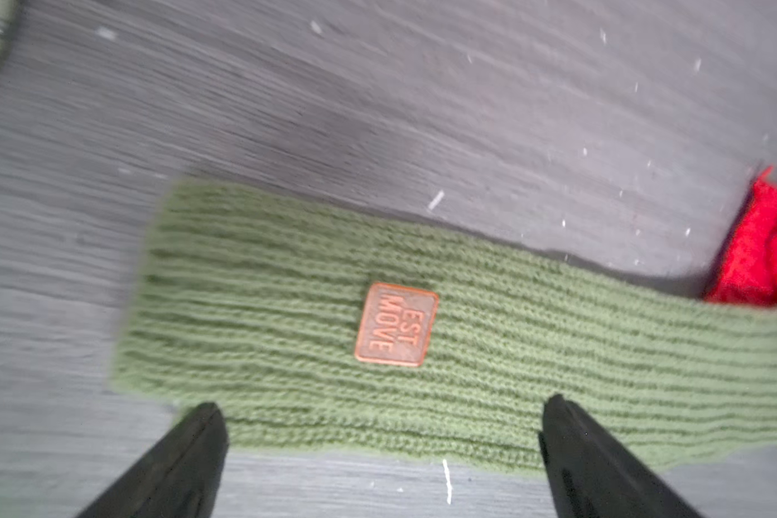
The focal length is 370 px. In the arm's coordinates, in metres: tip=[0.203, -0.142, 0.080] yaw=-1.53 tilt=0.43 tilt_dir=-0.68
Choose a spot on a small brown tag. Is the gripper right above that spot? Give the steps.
Small brown tag: at (400, 310)
Where the gripper would land: (330, 318)
Gap right in the picture ≈ 0.028 m
Gap up in the picture ≈ 0.003 m
Picture right, in the arm's axes = (cos(yaw), sin(yaw)) = (cos(-1.53), sin(-1.53)) = (0.041, -0.999)
Picture up, in the arm's axes = (-sin(yaw), cos(yaw)) = (0.999, 0.041)
Move = gap right × picture right + gap up × picture up = 0.028 × (0.041, -0.999) + 0.003 × (0.999, 0.041) = (0.004, -0.028) m
Target = tip + move = (0.203, -0.142) + (0.004, -0.028) = (0.207, -0.170) m
Distance to move = √(0.004² + (-0.028)²) = 0.028 m
Lined up (within 0.02 m)? 0.028 ≥ 0.02, so no
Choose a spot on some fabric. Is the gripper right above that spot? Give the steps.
Fabric: at (701, 379)
Where the gripper would land: (330, 318)
Gap right in the picture ≈ 0.221 m
Gap up in the picture ≈ -0.062 m
Picture right, in the arm's axes = (cos(yaw), sin(yaw)) = (cos(-1.53), sin(-1.53)) = (0.041, -0.999)
Picture up, in the arm's axes = (-sin(yaw), cos(yaw)) = (0.999, 0.041)
Move = gap right × picture right + gap up × picture up = 0.221 × (0.041, -0.999) + (-0.062) × (0.999, 0.041) = (-0.053, -0.223) m
Target = tip + move = (0.203, -0.142) + (-0.053, -0.223) = (0.150, -0.365) m
Distance to move = √((-0.053)² + (-0.223)²) = 0.229 m
Lined up (within 0.02 m)? 0.229 ≥ 0.02, so no
